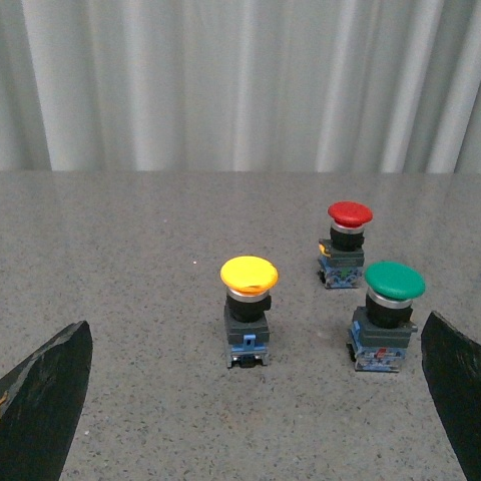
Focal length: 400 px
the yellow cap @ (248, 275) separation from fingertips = 168 mm.
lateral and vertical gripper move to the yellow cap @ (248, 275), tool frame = 15 mm right, 82 mm down.
